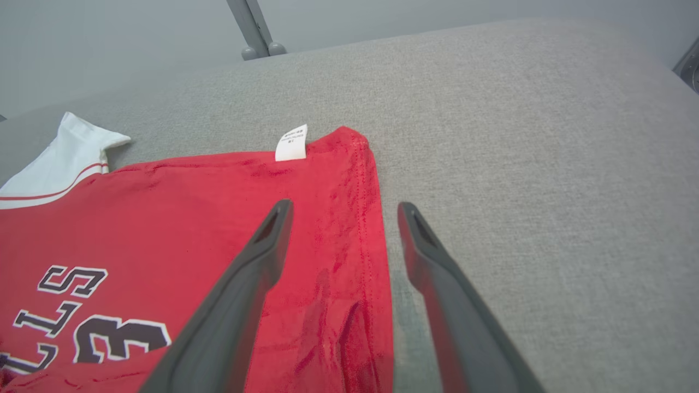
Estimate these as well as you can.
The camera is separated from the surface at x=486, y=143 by 21.1 cm.
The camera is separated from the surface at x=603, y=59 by 25.4 cm.
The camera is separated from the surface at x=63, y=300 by 19.6 cm.
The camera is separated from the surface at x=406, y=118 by 23.8 cm.
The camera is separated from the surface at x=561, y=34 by 28.9 cm.
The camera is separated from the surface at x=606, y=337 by 13.6 cm.
